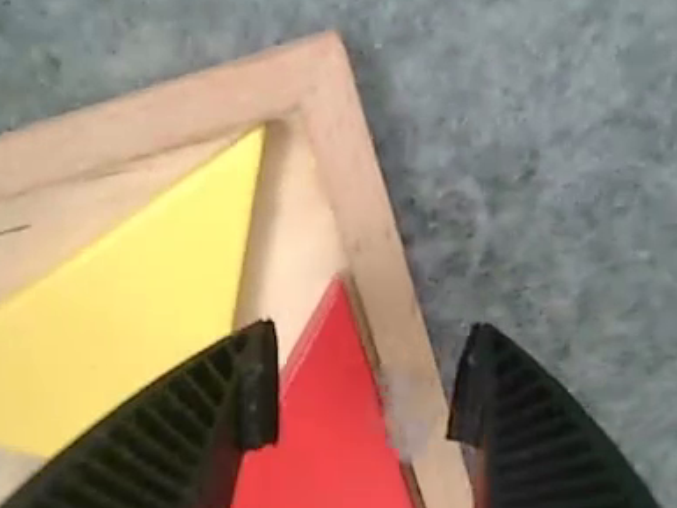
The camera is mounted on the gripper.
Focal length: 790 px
[request] What's the depth to the spot at pixel [535, 85]?
(1) 31 cm (2) 14 cm
[reply] 2
[request] What's the depth to the spot at pixel [227, 385]?
(1) 11 cm (2) 31 cm (3) 7 cm (4) 19 cm
[reply] 1
[request] What's the depth to the spot at pixel [560, 403]?
(1) 3 cm (2) 6 cm (3) 11 cm
[reply] 3
[request] What's the depth to the spot at pixel [308, 92]?
(1) 6 cm (2) 27 cm (3) 13 cm (4) 3 cm
[reply] 3
